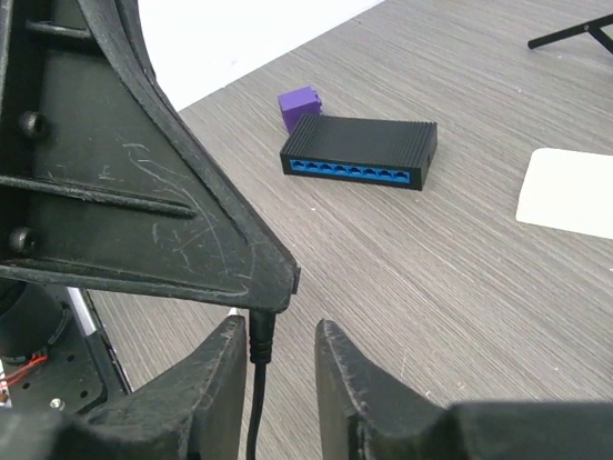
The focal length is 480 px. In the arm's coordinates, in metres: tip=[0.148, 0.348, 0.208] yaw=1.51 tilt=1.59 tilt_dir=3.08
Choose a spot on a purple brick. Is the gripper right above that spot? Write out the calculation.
Purple brick: pixel (299, 102)
Spot straight below the gripper: (278, 330)
Offset right in the picture ≈ -0.014 m, after correcting for the viewing angle (in raw pixels, the point is right of the landing spot)
Offset up in the picture ≈ 0.384 m
Picture right, in the arm's axes = (cos(yaw), sin(yaw)) = (cos(1.51), sin(1.51)) = (0.061, 0.998)
Picture up, in the arm's axes = (-sin(yaw), cos(yaw)) = (-0.998, 0.061)
Move = offset right * picture right + offset up * picture up = -0.014 * (0.061, 0.998) + 0.384 * (-0.998, 0.061) = (-0.384, 0.009) m
Goal = tip + move = (0.148, 0.348) + (-0.384, 0.009) = (-0.236, 0.357) m
Length of the move = sqrt((-0.384)^2 + 0.009^2) = 0.384 m
Lined up (within 0.02 m)? 0.384 >= 0.02, so no
